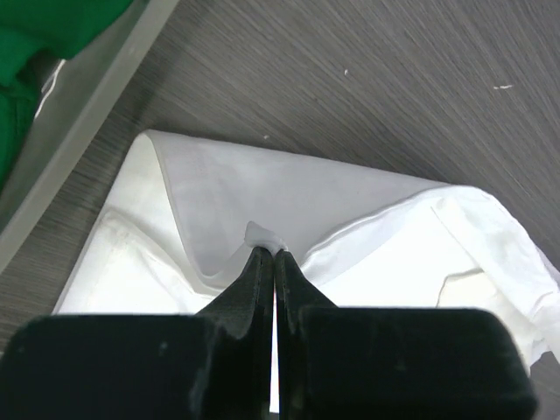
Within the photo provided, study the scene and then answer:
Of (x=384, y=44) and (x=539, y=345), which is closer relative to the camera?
(x=384, y=44)

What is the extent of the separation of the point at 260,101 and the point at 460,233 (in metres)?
0.24

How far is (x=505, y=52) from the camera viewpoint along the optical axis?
11.25 inches

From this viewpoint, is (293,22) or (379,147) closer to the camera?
(293,22)

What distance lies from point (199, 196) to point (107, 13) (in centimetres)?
11.0

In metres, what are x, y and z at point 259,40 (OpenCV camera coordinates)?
(-0.013, -0.106, 0.212)

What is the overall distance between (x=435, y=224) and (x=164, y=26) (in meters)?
0.28

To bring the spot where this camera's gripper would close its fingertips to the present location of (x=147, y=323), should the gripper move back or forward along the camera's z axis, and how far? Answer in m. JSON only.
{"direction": "back", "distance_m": 0.116}

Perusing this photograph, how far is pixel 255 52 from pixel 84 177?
0.13 m

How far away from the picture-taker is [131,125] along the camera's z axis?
20.4 cm

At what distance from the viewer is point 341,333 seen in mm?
33

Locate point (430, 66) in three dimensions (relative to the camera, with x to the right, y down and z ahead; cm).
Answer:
(11.6, -11.3, 26.4)

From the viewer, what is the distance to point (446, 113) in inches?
11.29

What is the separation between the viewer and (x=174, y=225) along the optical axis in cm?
22.7

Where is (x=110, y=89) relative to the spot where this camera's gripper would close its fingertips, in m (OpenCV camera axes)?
(-0.067, -0.069, -0.009)

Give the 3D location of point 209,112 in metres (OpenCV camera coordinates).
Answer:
(-0.045, -0.063, 0.217)

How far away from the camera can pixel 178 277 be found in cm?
23.6

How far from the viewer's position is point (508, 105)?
31.0 cm

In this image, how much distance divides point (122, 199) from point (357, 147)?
173mm

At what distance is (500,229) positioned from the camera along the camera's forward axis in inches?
14.11

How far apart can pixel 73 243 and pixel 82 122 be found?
0.355ft

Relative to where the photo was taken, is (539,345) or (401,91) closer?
(401,91)

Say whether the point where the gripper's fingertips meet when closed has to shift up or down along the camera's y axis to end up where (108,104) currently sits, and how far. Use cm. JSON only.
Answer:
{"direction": "up", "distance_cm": 6.3}

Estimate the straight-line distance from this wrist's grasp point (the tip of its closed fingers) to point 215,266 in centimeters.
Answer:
9.3

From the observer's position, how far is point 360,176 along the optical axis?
0.28m

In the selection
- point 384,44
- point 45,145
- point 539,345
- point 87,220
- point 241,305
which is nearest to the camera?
point 241,305

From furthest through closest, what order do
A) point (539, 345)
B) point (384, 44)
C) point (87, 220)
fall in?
1. point (539, 345)
2. point (384, 44)
3. point (87, 220)
